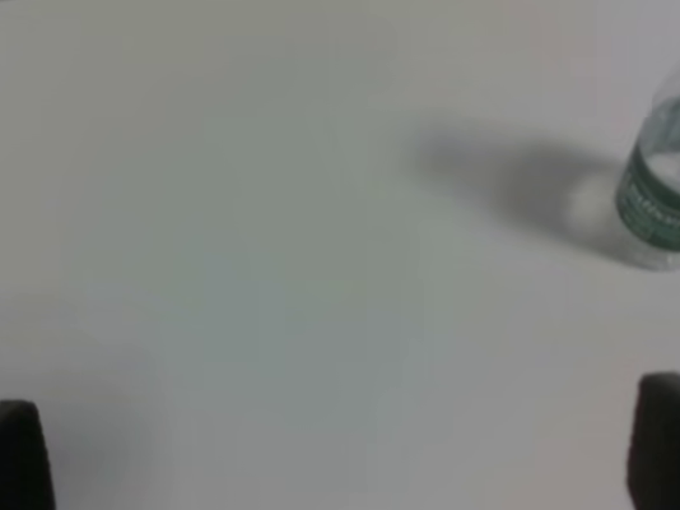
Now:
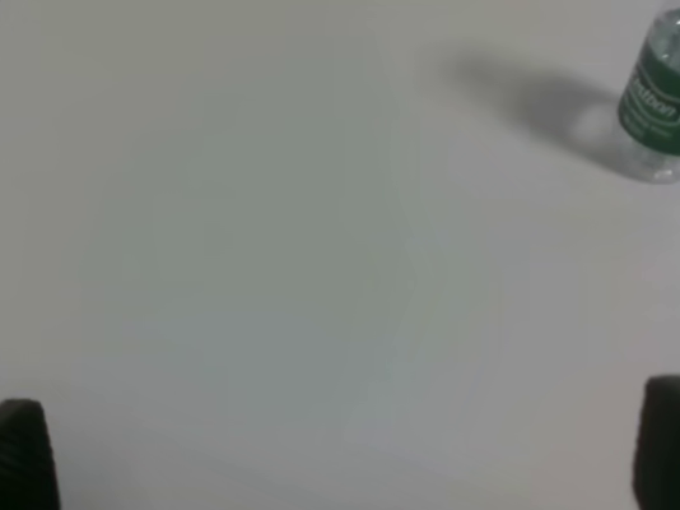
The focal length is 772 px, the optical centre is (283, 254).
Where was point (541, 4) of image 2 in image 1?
[503, 35]
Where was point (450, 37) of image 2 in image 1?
[405, 104]
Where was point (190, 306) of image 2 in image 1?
out of view
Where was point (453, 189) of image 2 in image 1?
[442, 324]
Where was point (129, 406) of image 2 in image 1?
out of view
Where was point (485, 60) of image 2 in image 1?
[450, 131]
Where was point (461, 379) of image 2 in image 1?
out of view
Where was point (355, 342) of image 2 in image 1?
out of view
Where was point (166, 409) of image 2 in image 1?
out of view
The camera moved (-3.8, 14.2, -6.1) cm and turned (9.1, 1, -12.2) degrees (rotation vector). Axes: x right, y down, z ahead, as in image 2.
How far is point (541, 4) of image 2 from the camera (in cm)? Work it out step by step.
Same point in image 1: (503, 35)
Lens distortion: small
Corrected for the turn = (503, 35) rotated by (-9.1, -1, 12.2) degrees = (510, 210)
Parallax in y = 210 - 4 = 206 px
Pixels from centre = 210 - 254 = -44 px
Depth = (focal length * move down - pixels from centre * move ahead) / parallax = (772 * 14.2 - (-44) * (-6.1)) / 206 = (10962.4 - 268.4) / 206 = 10694 / 206 = 51.9 cm
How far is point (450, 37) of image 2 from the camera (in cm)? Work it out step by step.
Same point in image 1: (405, 104)
Lens distortion: small
Corrected for the turn = (405, 104) rotated by (-9.1, -1, 12.2) degrees = (405, 255)
Parallax in y = 255 - 37 = 218 px
Pixels from centre = 255 - 254 = 1 px
Depth = (focal length * move down - pixels from centre * move ahead) / parallax = (772 * 14.2 - 1 * (-6.1)) / 218 = (10962.4 - (-6.1)) / 218 = 10968.5 / 218 = 50.3 cm
